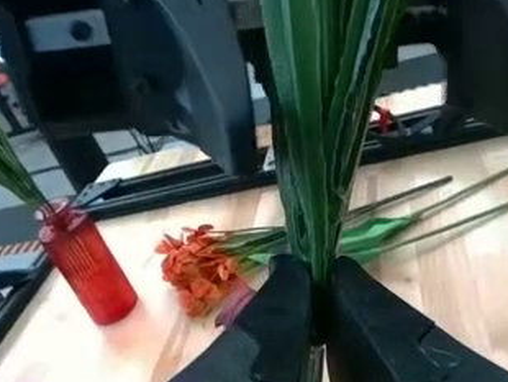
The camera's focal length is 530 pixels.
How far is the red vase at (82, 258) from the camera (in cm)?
53.8
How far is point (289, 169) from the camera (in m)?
0.103
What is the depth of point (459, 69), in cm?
13.5
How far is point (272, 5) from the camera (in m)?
0.091
